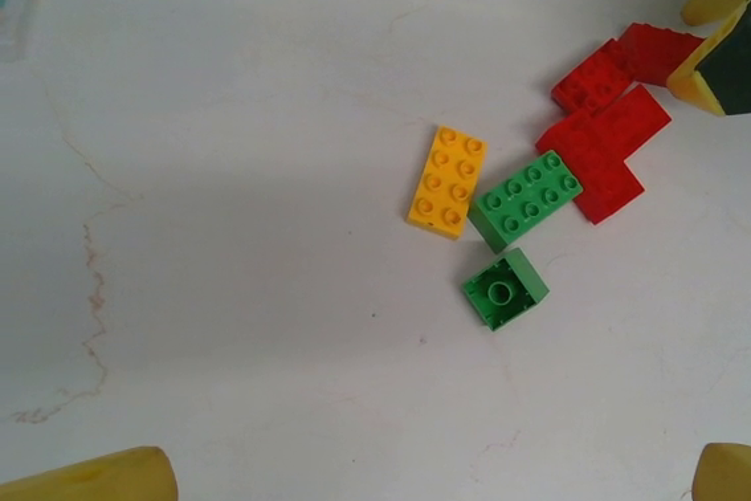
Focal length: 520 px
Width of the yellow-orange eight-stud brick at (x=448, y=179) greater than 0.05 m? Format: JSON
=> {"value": false}
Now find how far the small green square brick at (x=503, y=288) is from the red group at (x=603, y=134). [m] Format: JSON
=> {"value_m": 0.118}
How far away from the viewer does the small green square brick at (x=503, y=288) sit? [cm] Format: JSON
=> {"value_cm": 28.8}
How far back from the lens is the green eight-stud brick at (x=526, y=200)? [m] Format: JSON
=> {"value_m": 0.300}
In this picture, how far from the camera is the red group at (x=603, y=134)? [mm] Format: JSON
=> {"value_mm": 318}
